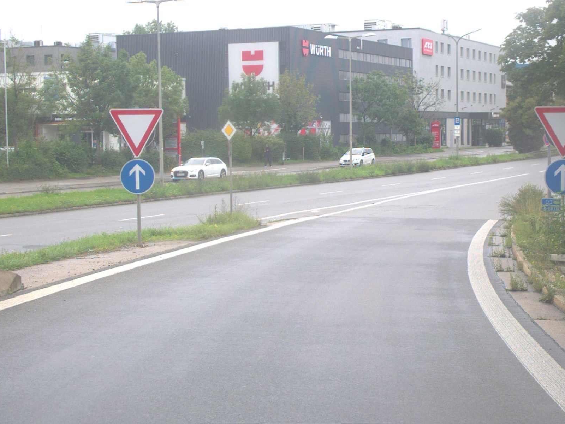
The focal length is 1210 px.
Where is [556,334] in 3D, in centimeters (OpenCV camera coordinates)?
(286, 127, 1261)

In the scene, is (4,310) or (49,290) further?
(49,290)

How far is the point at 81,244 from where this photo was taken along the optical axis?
84.3ft

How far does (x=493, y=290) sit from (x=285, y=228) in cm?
1576

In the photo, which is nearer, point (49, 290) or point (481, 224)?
point (49, 290)

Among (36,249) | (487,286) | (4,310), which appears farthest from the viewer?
(36,249)

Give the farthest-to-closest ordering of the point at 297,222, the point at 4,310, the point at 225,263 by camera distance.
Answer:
the point at 297,222 → the point at 225,263 → the point at 4,310

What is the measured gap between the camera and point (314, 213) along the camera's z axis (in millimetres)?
40686

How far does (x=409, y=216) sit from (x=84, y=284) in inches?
884

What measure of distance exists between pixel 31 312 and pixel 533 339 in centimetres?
555

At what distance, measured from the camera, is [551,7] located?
26.1 meters

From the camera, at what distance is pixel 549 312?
48.2 ft

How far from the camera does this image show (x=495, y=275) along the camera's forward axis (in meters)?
20.0

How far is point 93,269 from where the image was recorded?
20.3 m

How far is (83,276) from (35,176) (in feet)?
173

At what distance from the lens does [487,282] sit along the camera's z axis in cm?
1866

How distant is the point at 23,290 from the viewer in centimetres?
1571

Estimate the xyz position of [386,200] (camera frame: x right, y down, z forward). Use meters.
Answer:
(4.12, -0.45, 48.05)

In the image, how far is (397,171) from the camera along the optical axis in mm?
74530

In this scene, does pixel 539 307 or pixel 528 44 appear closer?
pixel 539 307

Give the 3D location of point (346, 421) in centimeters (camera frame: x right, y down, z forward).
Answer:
(42, 137, 796)

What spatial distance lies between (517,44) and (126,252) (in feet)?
30.5

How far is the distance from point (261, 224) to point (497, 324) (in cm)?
2011
